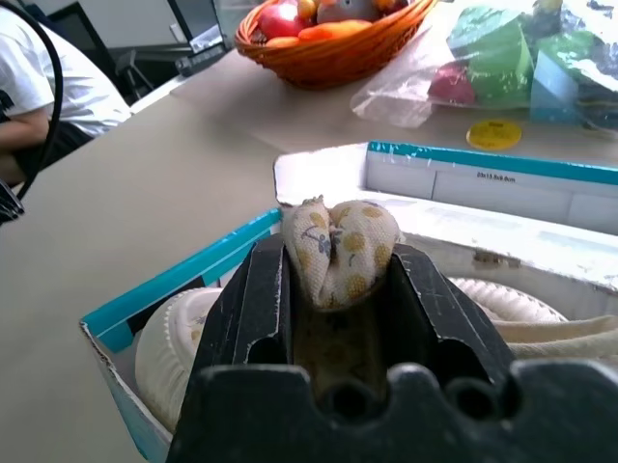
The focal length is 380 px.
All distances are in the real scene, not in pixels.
How far off is the spot at pixel (562,403) from the spot at pixel (453,341)? About 0.017 meters
How far off is the spot at pixel (356,349) from the spot at pixel (357,289)? About 0.014 meters
How far off is the spot at pixel (527,87) from the spot at pixel (346,312)? About 0.269 meters
Depth difference? the spot at pixel (527,87) vs. the spot at pixel (433,410). About 0.216 meters
Which is the far one, the spot at pixel (346,312) or the spot at pixel (453,341)? The spot at pixel (346,312)
Which of the spot at pixel (562,403) and the spot at pixel (356,349) is the camera farther from? The spot at pixel (356,349)
What's the depth to the spot at pixel (357,289)? About 0.079 meters
